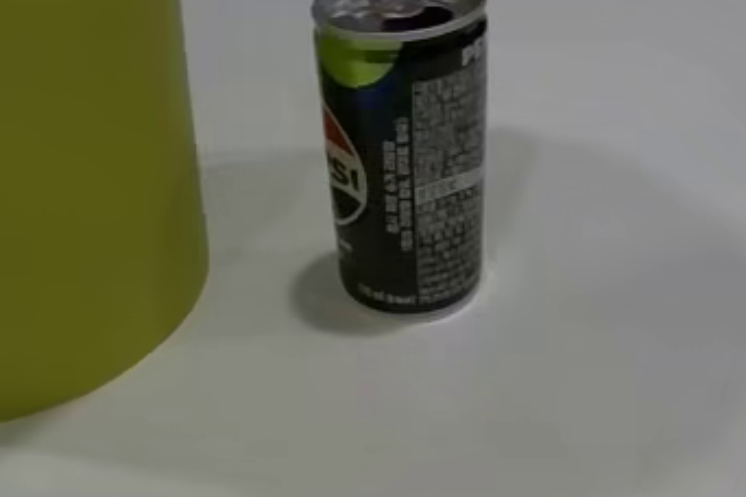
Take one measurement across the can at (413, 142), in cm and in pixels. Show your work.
Real size ≈ 5.0 cm
Edges: (326, 142), (485, 142)
Apparent size = 485 - 326 = 159 px
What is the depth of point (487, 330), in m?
0.30
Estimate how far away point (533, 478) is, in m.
0.25
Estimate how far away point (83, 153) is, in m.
0.25
